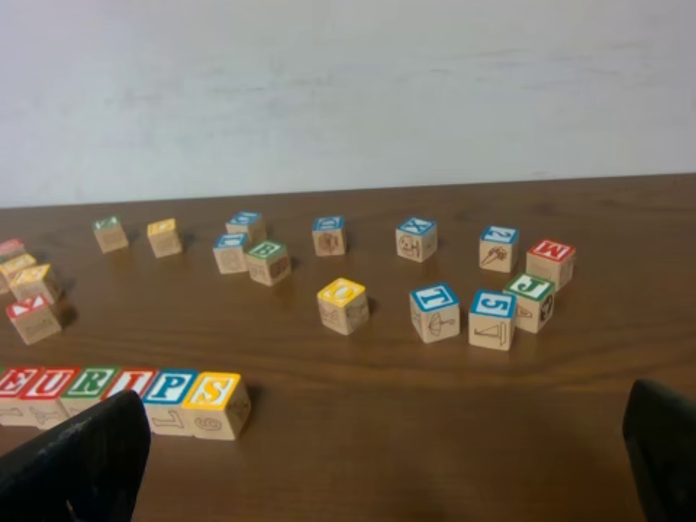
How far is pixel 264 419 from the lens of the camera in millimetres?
319

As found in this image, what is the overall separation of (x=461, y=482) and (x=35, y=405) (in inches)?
11.09

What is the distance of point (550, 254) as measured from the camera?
384 mm

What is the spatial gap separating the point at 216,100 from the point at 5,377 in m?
0.395

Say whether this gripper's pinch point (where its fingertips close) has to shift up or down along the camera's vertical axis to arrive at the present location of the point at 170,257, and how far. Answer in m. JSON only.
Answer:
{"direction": "up", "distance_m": 0.039}

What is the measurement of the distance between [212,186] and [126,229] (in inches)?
4.92

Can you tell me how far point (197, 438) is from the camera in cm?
31.4

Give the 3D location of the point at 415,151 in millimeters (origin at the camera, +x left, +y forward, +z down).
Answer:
(-87, 599, -140)

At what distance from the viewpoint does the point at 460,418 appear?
0.296 m

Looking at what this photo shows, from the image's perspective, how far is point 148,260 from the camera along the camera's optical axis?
1.778 ft

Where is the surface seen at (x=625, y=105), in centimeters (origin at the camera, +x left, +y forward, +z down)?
(-32.5, 52.7, -18.2)

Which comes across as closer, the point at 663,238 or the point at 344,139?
the point at 663,238

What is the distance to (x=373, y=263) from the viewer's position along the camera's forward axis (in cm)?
46.9

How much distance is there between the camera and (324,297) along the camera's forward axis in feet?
1.247

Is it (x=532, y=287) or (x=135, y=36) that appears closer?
(x=532, y=287)

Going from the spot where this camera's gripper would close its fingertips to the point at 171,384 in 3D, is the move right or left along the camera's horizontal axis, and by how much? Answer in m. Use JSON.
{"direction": "left", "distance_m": 0.120}

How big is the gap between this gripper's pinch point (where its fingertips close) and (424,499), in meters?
0.189

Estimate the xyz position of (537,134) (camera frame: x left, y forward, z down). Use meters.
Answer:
(-0.232, 0.561, -0.156)

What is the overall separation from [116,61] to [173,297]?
33.9 centimetres

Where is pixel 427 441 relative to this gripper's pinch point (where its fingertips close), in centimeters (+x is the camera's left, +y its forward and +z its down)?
(-4.3, 19.0, 7.6)

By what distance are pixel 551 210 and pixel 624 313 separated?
0.186 metres

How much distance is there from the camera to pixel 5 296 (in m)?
0.515

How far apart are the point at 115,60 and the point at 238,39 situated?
16.6 centimetres

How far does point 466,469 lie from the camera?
265 millimetres

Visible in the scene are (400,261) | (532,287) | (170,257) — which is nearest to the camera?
(532,287)

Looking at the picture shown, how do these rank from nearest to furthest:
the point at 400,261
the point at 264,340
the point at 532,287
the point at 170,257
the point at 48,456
the point at 48,456
the point at 532,287
the point at 264,340
the point at 400,261
the point at 170,257

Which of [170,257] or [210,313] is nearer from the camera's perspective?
[210,313]
